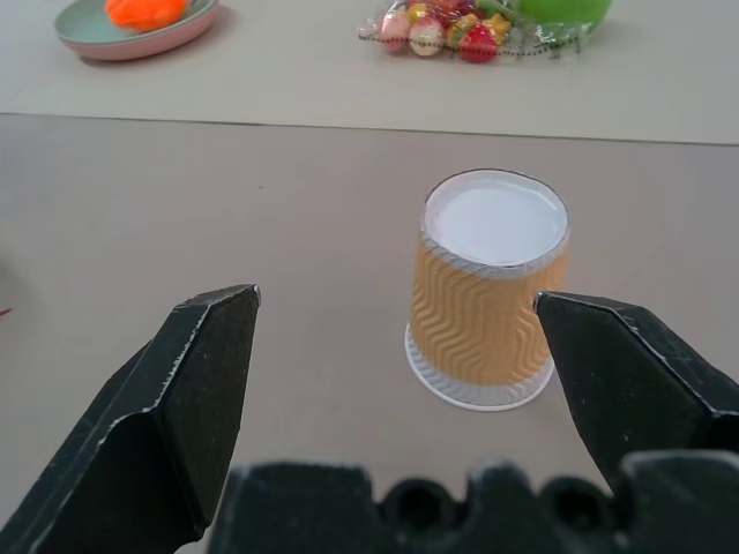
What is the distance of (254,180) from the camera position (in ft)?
1.114

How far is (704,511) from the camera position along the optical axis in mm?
47

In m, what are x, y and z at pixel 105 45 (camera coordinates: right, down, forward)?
(-0.275, -0.242, 0.486)

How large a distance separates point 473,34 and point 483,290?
343 millimetres

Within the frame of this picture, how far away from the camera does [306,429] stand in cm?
20.1

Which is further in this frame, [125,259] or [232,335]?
[125,259]

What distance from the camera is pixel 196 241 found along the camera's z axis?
0.299 metres

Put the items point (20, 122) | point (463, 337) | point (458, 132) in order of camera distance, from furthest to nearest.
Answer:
point (20, 122) > point (458, 132) > point (463, 337)

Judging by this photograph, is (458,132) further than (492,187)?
Yes

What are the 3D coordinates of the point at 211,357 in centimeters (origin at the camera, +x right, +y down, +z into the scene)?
(-2.4, 1.3, 7.2)

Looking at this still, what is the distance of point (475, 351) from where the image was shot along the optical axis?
0.179m

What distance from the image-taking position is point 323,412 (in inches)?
8.12

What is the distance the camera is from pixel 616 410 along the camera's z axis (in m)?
0.076

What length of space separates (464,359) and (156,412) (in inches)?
5.68

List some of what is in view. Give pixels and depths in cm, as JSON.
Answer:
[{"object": "cup", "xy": [490, 305], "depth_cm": 16.2}]

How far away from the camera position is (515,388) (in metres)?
0.196

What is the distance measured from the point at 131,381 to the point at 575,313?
0.076 metres

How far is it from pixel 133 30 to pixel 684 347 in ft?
2.094
